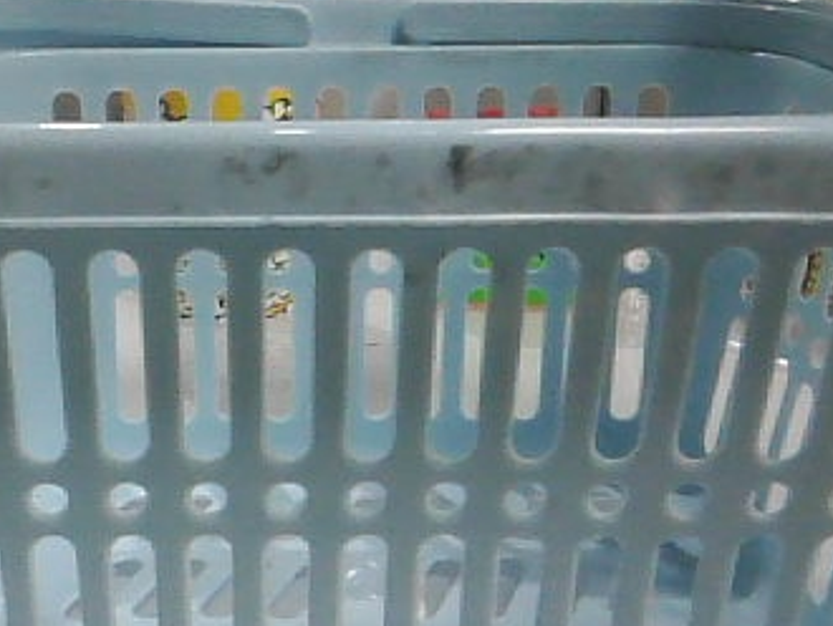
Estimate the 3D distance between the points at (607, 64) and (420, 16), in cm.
6.9
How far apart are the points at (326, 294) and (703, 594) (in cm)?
12.5
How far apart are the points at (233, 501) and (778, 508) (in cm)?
13.1
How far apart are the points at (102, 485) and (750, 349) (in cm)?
15.2
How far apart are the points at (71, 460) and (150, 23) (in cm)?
21.3
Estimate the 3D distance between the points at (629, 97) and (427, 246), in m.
0.217
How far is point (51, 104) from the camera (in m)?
0.445
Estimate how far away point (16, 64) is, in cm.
44.0
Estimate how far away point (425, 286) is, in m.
0.270
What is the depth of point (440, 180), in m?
0.239
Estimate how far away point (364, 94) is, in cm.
44.5
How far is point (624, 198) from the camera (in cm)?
24.2
